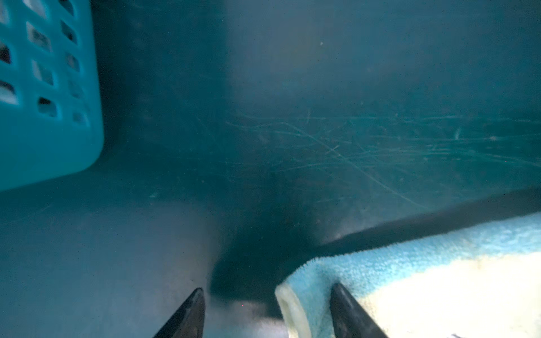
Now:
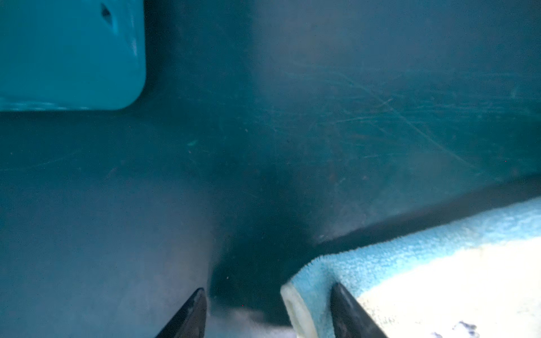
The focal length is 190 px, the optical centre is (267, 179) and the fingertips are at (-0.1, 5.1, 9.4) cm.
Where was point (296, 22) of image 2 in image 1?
[244, 78]
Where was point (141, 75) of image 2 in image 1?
[98, 140]
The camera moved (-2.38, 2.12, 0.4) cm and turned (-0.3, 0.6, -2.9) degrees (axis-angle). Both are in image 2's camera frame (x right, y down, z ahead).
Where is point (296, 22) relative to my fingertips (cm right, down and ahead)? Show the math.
Match in image 1: (244, 78)
Lens distortion: small
Without the rotation = (244, 78) rotated by (0.3, -0.6, 2.9) degrees = (247, 76)
Disparity in y = 76 - 22 = 54 px
Pixels from centre = 76 - 179 = -103 px
Depth = (focal length * move down - pixels from centre * move ahead) / disparity = (190 * 2.12 - (-103) * 0.4) / 54 = (402.8 - (-41.2)) / 54 = 444 / 54 = 8.2 cm
Right of the camera ~ 1.2 cm
Down from the camera ~ -6.4 cm
Offset = (right, down, depth) - fingertips = (1.2, -6.4, 8.2) - (-0.1, 5.1, 9.4) = (1.3, -11.5, -1.2) cm
Between the fingers? no
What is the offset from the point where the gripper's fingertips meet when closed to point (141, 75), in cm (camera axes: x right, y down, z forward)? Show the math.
Match in image 1: (98, 140)
Lens distortion: small
Without the rotation = (98, 140) rotated by (0.3, -0.6, 2.9) degrees = (96, 130)
Disparity in y = 130 - 75 = 55 px
Pixels from centre = 130 - 179 = -49 px
Depth = (focal length * move down - pixels from centre * move ahead) / disparity = (190 * 2.12 - (-49) * 0.4) / 55 = (402.8 - (-19.6)) / 55 = 422.4 / 55 = 7.7 cm
Right of the camera ~ -5.1 cm
Down from the camera ~ -4.0 cm
Offset = (right, down, depth) - fingertips = (-5.1, -4.0, 7.7) - (-0.1, 5.1, 9.4) = (-5.0, -9.1, -1.7) cm
Between the fingers? no
